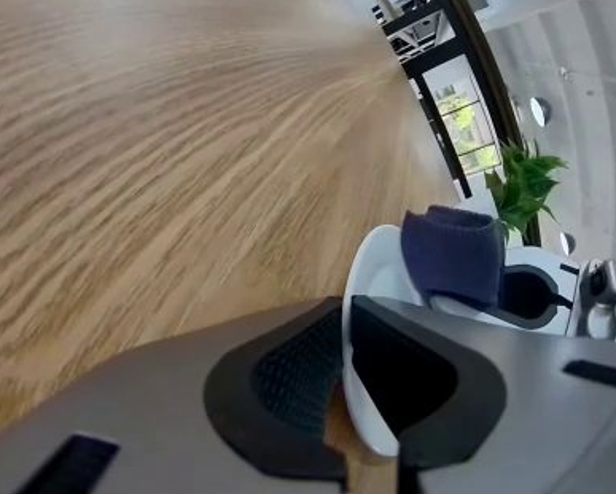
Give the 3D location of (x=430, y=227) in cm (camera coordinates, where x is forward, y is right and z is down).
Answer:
(14.6, 8.0, -1.0)

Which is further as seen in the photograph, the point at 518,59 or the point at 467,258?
the point at 518,59

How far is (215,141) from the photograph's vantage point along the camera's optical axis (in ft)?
0.287

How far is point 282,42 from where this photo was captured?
0.412 feet

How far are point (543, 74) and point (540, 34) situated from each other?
940 mm

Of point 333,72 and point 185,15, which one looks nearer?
point 185,15

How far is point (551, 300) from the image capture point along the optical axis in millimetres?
126

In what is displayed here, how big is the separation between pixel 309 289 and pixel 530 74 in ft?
23.926

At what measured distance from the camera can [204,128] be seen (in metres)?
0.084

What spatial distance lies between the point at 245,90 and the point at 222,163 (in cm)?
4.4

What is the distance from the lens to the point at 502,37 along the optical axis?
3435mm

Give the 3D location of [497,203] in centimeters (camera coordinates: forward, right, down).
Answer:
(42.6, 41.3, -7.6)

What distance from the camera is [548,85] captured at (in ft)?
9.341

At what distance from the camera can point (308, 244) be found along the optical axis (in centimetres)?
12.0

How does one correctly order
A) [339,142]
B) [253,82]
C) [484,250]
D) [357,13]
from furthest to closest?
[357,13] > [339,142] > [484,250] > [253,82]

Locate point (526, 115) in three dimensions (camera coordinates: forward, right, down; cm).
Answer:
(421.5, 589.3, -323.2)

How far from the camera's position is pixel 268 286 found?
0.326 ft

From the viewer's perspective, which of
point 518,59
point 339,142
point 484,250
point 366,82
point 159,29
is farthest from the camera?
point 518,59

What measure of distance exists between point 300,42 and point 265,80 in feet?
0.240

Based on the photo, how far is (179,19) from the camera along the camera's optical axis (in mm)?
72

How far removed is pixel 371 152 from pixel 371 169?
0.023 m

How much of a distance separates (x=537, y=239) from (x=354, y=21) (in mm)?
1061
